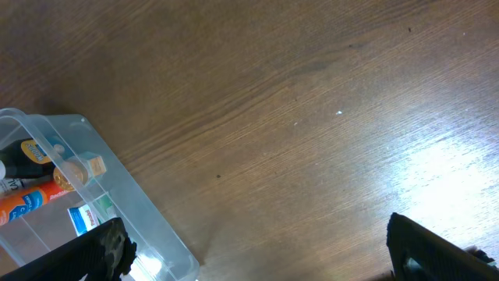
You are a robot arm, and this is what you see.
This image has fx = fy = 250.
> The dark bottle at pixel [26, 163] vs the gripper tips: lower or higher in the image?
Higher.
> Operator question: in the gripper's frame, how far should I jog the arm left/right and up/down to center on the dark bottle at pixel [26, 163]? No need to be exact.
27 cm to the left, 8 cm down.
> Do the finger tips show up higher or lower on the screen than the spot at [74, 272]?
Higher.
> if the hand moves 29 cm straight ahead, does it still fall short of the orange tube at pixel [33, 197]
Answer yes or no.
No.
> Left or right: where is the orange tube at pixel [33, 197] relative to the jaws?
Left.
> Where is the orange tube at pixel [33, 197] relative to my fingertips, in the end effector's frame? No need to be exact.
26 cm to the left, 12 cm down, 17 cm forward.
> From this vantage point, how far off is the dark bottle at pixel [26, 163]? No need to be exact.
31 cm.
